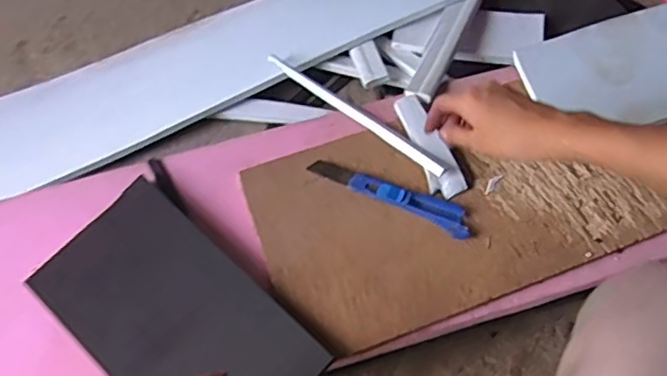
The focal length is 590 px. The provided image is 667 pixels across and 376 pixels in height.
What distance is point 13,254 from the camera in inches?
24.79

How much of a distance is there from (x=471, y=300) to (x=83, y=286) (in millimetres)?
379

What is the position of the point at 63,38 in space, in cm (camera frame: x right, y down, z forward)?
(-36.7, -20.6, 86.8)

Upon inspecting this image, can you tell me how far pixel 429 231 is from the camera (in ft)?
1.94

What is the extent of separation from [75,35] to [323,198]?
1.555 ft

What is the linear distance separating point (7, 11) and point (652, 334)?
93.1 centimetres

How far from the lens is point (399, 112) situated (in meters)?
0.66

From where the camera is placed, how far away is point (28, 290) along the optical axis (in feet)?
2.01

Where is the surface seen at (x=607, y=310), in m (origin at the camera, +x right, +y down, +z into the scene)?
(0.143, 0.064, 0.293)

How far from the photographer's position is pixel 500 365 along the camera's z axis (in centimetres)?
62.7

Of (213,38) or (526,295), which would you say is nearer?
(526,295)

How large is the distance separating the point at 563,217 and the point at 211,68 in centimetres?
47.2

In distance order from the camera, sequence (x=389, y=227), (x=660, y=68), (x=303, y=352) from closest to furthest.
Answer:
(x=303, y=352)
(x=389, y=227)
(x=660, y=68)

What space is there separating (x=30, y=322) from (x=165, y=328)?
13.3 centimetres

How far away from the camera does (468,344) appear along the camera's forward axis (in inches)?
25.16

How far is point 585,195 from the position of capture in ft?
1.95

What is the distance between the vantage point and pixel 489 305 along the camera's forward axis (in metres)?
0.56

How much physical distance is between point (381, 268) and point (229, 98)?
0.32 m

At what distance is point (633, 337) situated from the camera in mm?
283

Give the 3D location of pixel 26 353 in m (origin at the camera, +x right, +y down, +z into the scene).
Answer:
(-0.283, 0.155, 0.587)

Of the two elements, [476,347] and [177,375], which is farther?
[476,347]

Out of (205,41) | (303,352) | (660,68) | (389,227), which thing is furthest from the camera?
(205,41)

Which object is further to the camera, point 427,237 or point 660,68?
point 660,68
